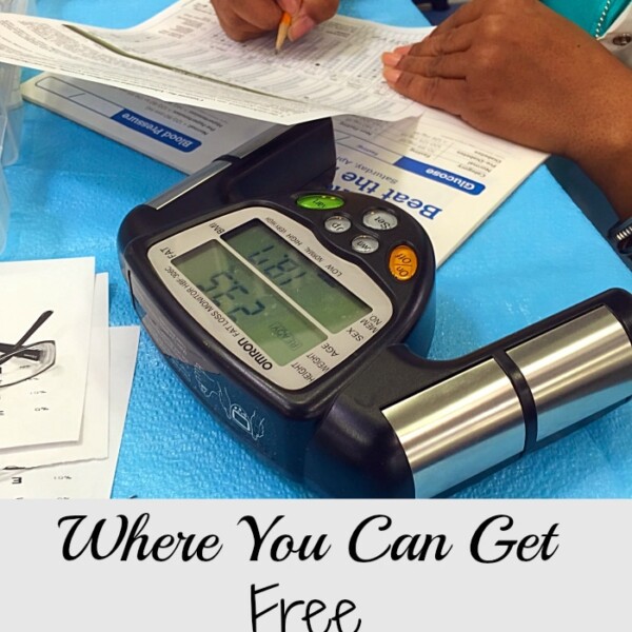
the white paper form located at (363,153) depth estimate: 49.7 centimeters
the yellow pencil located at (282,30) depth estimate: 54.8 centimeters
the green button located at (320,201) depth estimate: 42.2 centimeters
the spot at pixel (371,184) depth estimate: 48.0 centimeters
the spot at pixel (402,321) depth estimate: 38.2 centimeters
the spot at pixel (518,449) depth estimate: 36.6 centimeters
